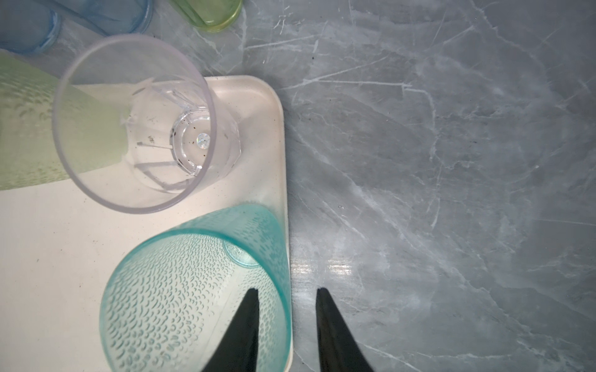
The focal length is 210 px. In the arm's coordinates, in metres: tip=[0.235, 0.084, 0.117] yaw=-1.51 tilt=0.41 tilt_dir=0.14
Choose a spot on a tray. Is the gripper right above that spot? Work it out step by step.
Tray: at (69, 239)
Where the gripper would land: (288, 299)
Error right in the picture ≈ -0.217 m
Error up in the picture ≈ -0.009 m (measured parallel to the ground, though from here the point appears above the landing spot)
Picture right, in the arm's axes = (cos(yaw), sin(yaw)) = (cos(-1.51), sin(-1.51)) = (0.061, -0.998)
Picture up, in the arm's axes = (-sin(yaw), cos(yaw)) = (0.998, 0.061)
Move = error right × picture right + error up × picture up = -0.217 × (0.061, -0.998) + (-0.009) × (0.998, 0.061) = (-0.022, 0.216) m
New position = tip + move = (0.235, 0.084) + (-0.022, 0.216) = (0.213, 0.300) m
Distance to move = √((-0.022)² + 0.216²) = 0.217 m
Lined up (within 0.02 m)? 0.217 ≥ 0.02, so no
